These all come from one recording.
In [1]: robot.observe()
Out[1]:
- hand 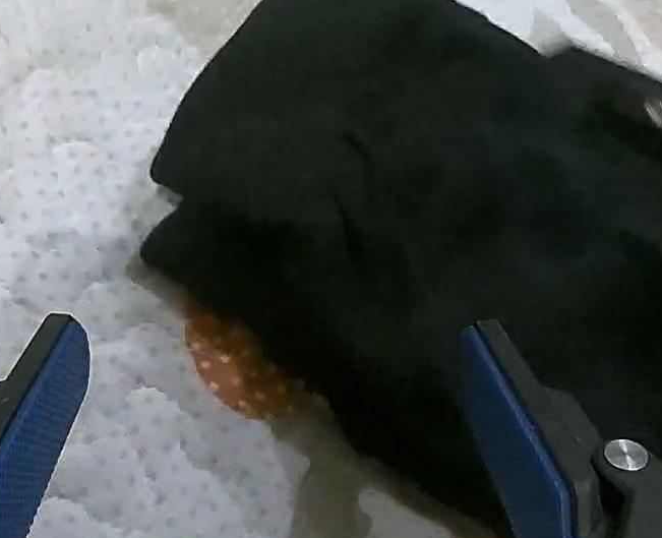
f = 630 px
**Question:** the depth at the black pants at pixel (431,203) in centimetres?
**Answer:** 16.9

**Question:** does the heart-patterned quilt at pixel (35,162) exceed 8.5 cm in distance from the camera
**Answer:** Yes

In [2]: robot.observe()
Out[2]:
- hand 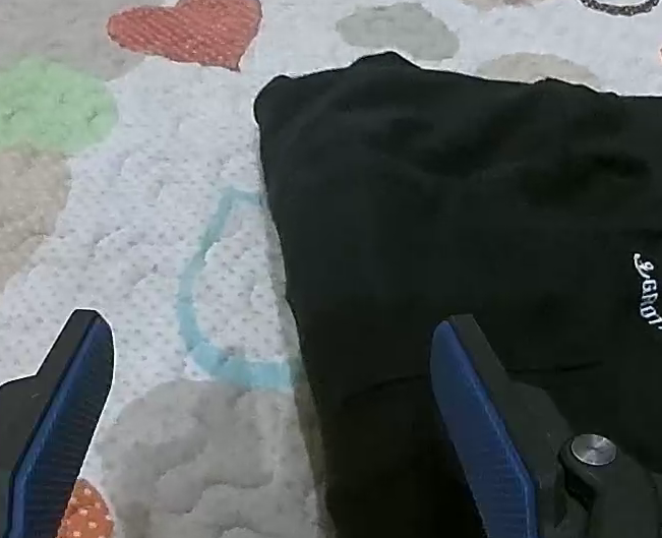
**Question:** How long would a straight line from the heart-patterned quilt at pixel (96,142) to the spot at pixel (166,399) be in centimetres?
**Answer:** 13.7

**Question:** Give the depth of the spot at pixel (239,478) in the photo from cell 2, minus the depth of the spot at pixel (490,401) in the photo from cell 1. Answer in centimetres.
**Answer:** 8.7

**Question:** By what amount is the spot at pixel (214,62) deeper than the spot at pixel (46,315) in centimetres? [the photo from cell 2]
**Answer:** 10.1

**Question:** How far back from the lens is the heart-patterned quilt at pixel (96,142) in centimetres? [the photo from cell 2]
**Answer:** 27.5

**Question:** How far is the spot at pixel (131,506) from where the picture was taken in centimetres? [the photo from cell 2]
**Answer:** 17.8

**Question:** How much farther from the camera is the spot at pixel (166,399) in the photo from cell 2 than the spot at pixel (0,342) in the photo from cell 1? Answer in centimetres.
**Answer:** 8.3

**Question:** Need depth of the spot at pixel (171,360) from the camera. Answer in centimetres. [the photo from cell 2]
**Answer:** 21.3

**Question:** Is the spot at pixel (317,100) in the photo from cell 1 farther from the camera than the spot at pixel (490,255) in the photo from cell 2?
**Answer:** No

